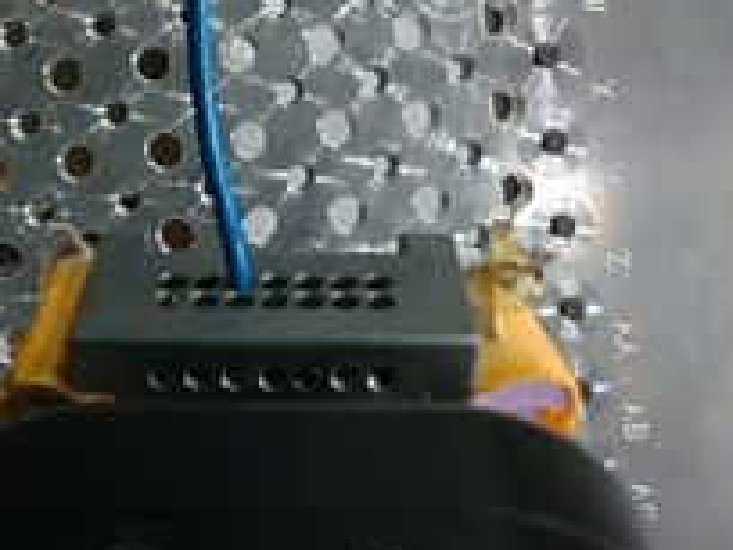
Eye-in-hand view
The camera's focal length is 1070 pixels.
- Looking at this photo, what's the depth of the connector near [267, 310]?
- 11.0 cm.
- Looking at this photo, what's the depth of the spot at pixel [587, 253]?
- 26.1 cm.
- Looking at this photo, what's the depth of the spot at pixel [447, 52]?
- 25.0 cm.
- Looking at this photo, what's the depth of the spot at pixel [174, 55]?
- 24.0 cm.
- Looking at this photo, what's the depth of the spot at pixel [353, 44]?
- 24.6 cm.
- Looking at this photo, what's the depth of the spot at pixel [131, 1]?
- 23.7 cm.
